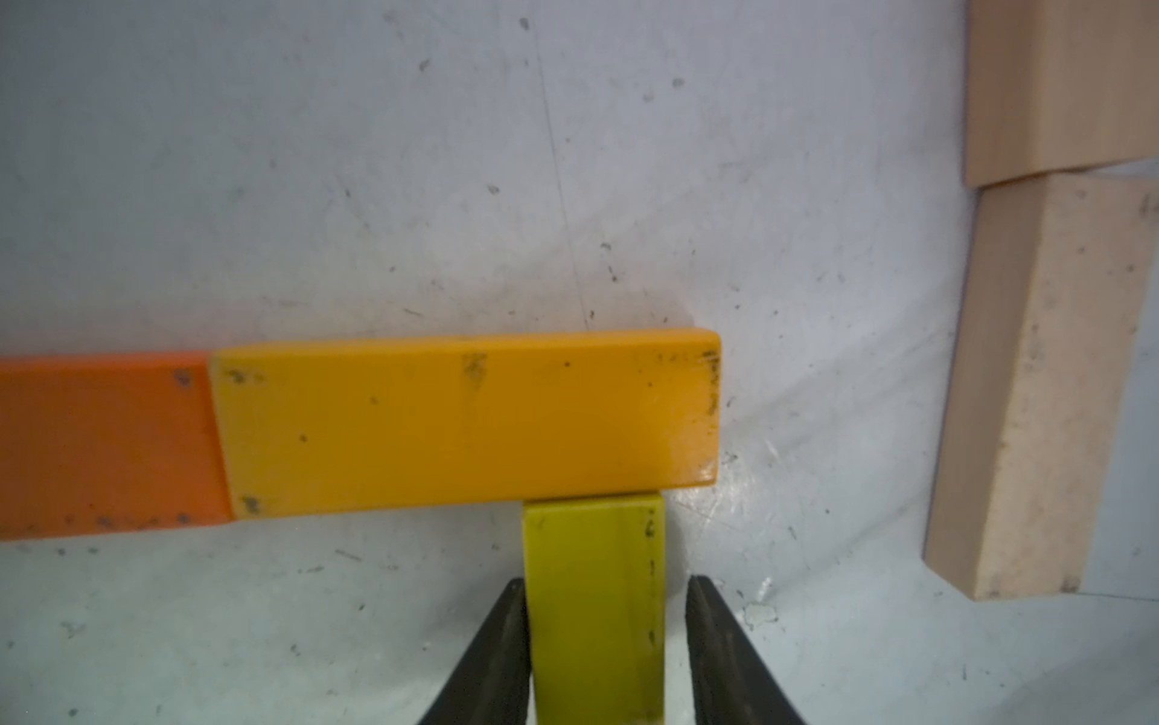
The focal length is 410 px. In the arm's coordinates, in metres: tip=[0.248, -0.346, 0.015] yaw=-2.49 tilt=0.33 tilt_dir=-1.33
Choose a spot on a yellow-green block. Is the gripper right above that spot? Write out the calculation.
Yellow-green block: pixel (593, 595)
Spot straight below the gripper: (599, 594)
Offset right in the picture ~ -0.003 m
Offset up in the picture ~ 0.010 m
Picture right, in the arm's axes = (cos(yaw), sin(yaw)) = (cos(-2.49), sin(-2.49)) = (-0.795, -0.606)
Picture up, in the arm's axes = (-sin(yaw), cos(yaw)) = (0.606, -0.795)
Move = offset right * picture right + offset up * picture up = -0.003 * (-0.795, -0.606) + 0.010 * (0.606, -0.795) = (0.008, -0.006) m
Target = tip + move = (0.248, -0.346) + (0.008, -0.006) = (0.256, -0.352) m
Distance to move = sqrt(0.008**2 + (-0.006)**2) = 0.010 m
Lined up (within 0.02 m)? 0.010 < 0.02, so yes
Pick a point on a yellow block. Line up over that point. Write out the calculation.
Yellow block: pixel (465, 420)
Spot straight below the gripper: (599, 594)
Offset right in the picture ~ -0.025 m
Offset up in the picture ~ 0.044 m
Picture right, in the arm's axes = (cos(yaw), sin(yaw)) = (cos(-2.49), sin(-2.49)) = (-0.795, -0.606)
Picture up, in the arm's axes = (-sin(yaw), cos(yaw)) = (0.606, -0.795)
Move = offset right * picture right + offset up * picture up = -0.025 * (-0.795, -0.606) + 0.044 * (0.606, -0.795) = (0.047, -0.020) m
Target = tip + move = (0.248, -0.346) + (0.047, -0.020) = (0.295, -0.366) m
Distance to move = sqrt(0.047**2 + (-0.020)**2) = 0.051 m
Already lined up (within 0.02 m)? 0.051 >= 0.02, so no
